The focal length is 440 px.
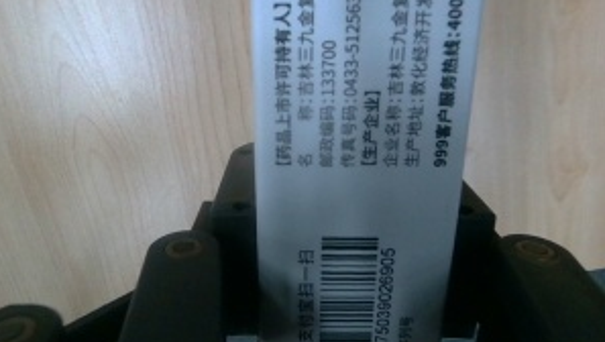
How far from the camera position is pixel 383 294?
7.6 cm

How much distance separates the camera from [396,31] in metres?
0.061

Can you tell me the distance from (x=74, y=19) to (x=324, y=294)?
217mm

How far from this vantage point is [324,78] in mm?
63

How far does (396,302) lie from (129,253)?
24.2cm

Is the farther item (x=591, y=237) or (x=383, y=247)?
(x=591, y=237)

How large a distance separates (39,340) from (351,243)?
4.6 centimetres

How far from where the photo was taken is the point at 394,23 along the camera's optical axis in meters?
0.061

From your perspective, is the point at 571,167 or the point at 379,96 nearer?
the point at 379,96

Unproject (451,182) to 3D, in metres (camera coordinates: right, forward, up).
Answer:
(0.023, 0.069, -0.002)

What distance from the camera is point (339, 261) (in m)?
0.074

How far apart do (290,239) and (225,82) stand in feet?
0.616

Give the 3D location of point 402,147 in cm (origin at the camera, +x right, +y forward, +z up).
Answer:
(1.5, 6.7, 0.4)

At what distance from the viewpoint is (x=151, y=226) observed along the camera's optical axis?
27.5 centimetres

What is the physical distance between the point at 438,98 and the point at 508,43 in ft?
0.726

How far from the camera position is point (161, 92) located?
0.244 metres

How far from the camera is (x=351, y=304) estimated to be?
0.252ft

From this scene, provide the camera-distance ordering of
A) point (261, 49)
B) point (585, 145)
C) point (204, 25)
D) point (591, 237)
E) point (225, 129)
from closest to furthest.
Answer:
point (261, 49)
point (204, 25)
point (225, 129)
point (585, 145)
point (591, 237)

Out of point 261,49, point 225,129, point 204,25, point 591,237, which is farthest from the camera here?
point 591,237

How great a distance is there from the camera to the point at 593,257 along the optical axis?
0.318 metres

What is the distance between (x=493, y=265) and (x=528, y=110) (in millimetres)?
227

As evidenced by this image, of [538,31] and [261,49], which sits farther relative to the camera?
[538,31]

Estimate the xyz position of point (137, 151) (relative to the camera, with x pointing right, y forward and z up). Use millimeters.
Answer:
(-96, 255, 11)
